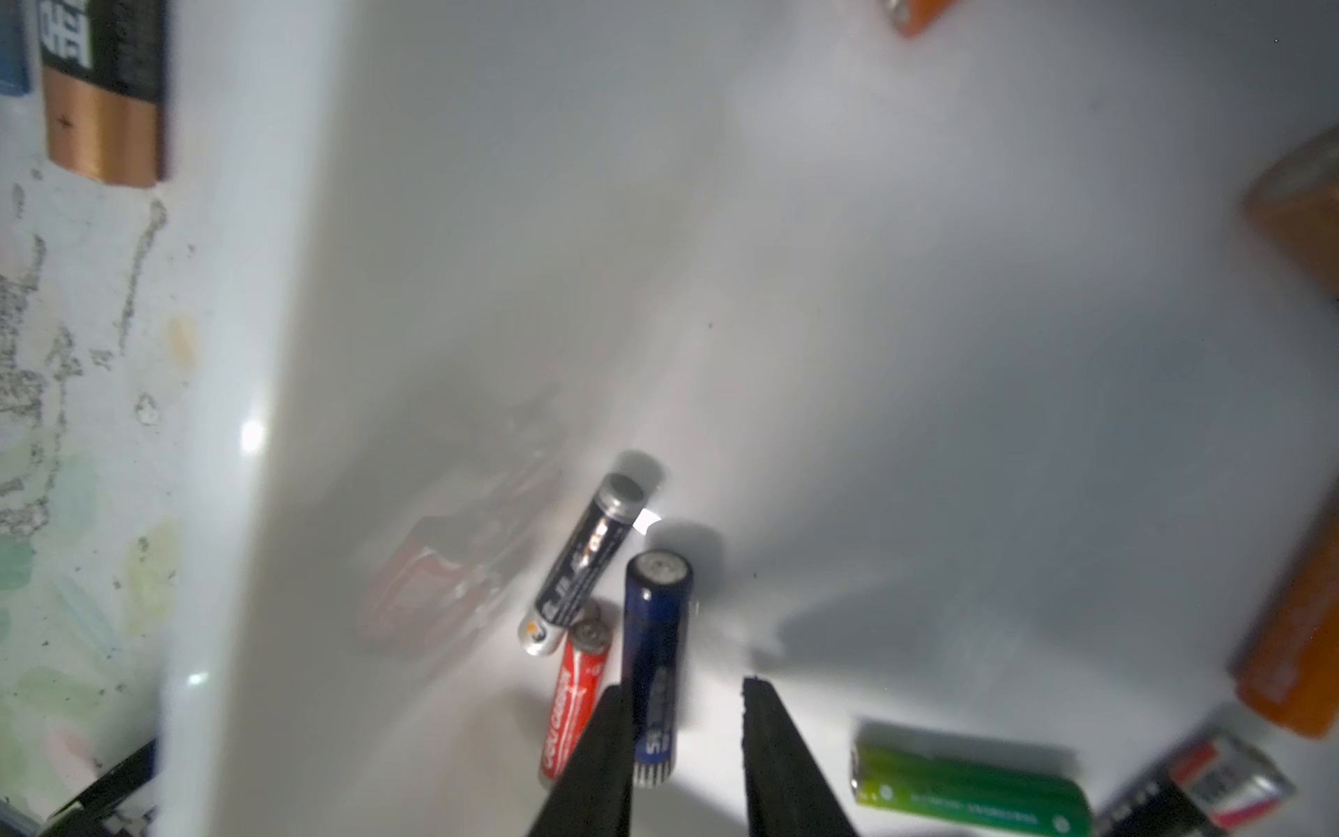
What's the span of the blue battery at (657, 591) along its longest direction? About 5 cm.
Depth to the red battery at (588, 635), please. About 10 cm.
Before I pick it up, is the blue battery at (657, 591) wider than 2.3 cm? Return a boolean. False
